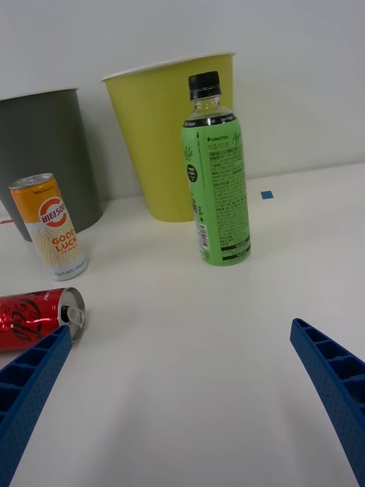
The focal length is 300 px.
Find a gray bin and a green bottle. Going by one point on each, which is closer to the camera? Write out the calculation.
Gray bin: at (46, 152), depth ≈ 46.2 cm
Green bottle: at (216, 182), depth ≈ 30.9 cm
Compare the depths: 30.9 < 46.2
Closer to the camera: green bottle
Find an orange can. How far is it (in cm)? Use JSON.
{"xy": [54, 226], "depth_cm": 36.5}
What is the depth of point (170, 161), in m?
0.447
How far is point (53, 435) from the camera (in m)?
0.212
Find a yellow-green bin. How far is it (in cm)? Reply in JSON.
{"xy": [160, 130], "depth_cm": 42.3}
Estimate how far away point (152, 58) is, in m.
0.535
